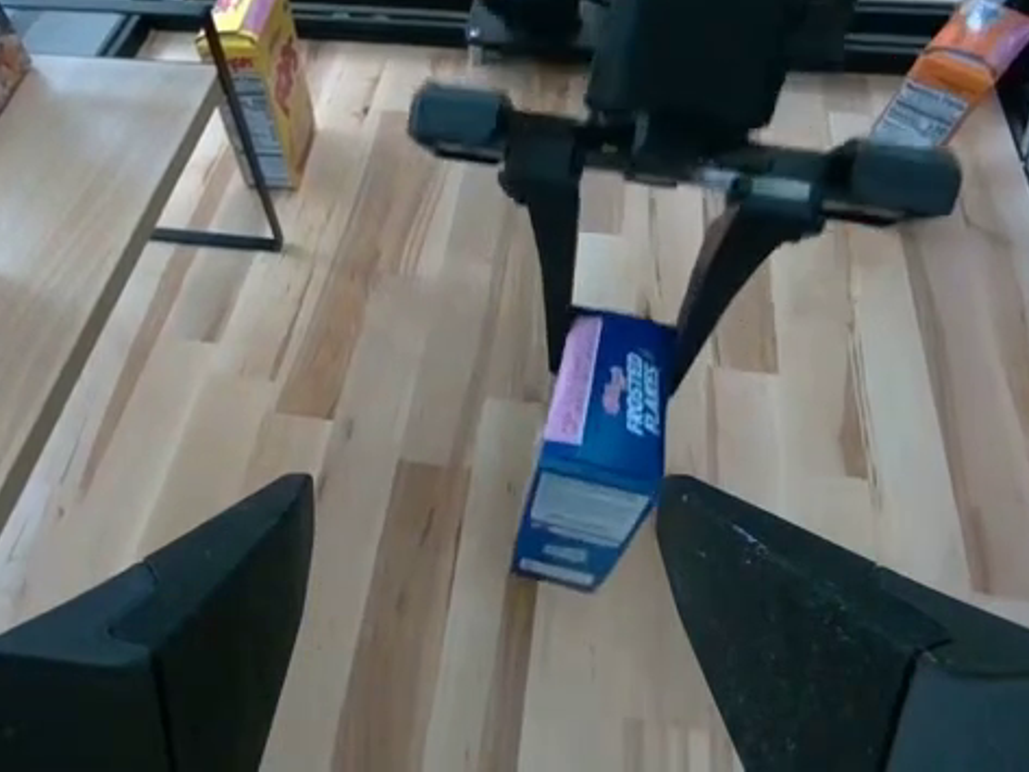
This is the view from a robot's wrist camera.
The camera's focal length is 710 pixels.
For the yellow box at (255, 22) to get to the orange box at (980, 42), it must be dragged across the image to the right.
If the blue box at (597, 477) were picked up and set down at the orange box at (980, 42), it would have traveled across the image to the right.
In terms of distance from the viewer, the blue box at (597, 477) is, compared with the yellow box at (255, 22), closer.
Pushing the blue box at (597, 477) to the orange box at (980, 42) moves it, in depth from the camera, farther
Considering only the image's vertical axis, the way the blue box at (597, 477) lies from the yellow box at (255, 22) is down.
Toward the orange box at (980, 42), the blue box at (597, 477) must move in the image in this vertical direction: up.
